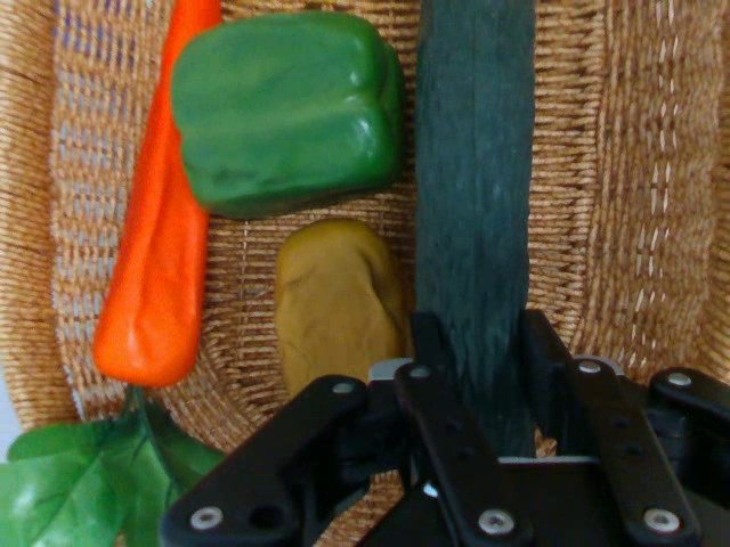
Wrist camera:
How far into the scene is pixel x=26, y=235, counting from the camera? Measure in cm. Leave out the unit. 26.9
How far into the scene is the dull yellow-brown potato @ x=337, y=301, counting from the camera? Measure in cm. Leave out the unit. 23.5
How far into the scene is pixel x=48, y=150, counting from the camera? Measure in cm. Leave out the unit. 27.6
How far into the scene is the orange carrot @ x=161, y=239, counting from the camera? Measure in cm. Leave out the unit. 26.4
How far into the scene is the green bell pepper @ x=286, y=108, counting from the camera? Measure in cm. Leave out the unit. 23.5
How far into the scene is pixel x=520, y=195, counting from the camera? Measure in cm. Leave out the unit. 18.5
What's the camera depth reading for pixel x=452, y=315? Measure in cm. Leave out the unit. 18.4
